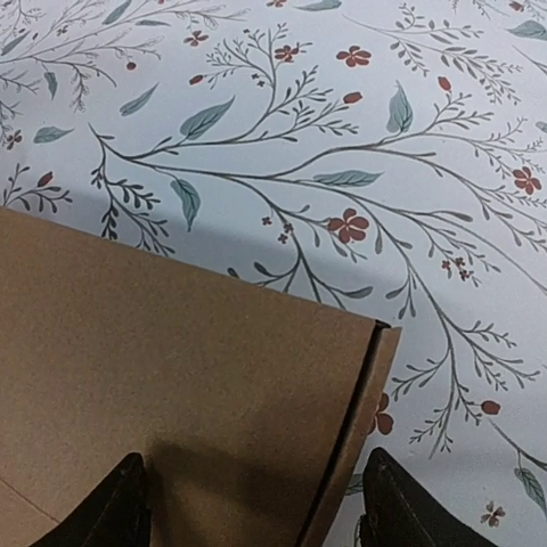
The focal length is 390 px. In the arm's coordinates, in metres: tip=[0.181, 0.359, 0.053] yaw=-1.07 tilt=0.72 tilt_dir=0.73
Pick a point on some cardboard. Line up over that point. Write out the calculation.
Cardboard: at (82, 350)
Where the gripper would land: (254, 471)
Offset right in the picture ≈ -0.051 m
Offset up in the picture ≈ 0.032 m
Picture right, in the arm's axes = (cos(yaw), sin(yaw)) = (cos(-1.07), sin(-1.07)) = (0.480, -0.877)
Picture up, in the arm's axes = (-sin(yaw), cos(yaw)) = (0.877, 0.480)
Move = offset right × picture right + offset up × picture up = -0.051 × (0.480, -0.877) + 0.032 × (0.877, 0.480) = (0.004, 0.060) m
New position = tip + move = (0.181, 0.359) + (0.004, 0.060) = (0.185, 0.419) m
Distance to move = √(0.004² + 0.060²) = 0.060 m
Already lined up (within 0.02 m)? 0.060 ≥ 0.02, so no
